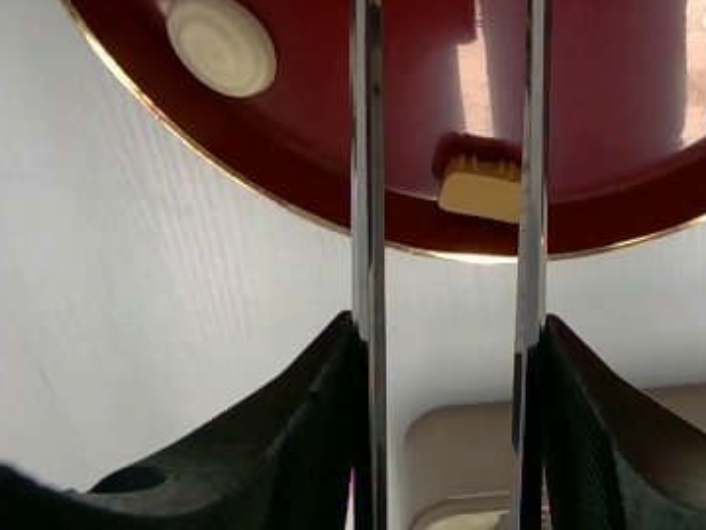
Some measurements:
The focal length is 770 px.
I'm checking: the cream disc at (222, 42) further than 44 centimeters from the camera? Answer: no
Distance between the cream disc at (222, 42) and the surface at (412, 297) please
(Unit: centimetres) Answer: 12.3 centimeters
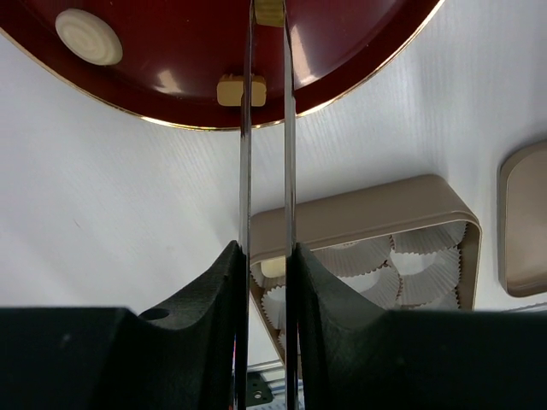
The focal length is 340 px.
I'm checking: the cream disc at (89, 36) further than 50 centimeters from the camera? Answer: no
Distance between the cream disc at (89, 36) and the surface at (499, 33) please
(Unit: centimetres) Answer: 26.3 centimeters
